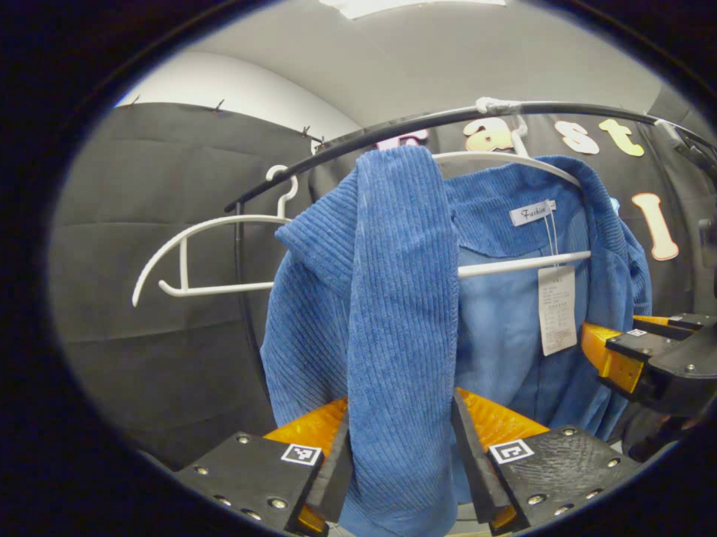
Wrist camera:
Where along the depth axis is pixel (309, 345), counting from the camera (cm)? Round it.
11 centimeters
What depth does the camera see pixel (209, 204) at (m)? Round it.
0.77 meters
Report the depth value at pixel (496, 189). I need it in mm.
178 millimeters
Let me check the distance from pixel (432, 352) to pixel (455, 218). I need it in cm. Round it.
13 centimeters
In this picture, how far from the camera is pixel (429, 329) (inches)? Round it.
4 inches
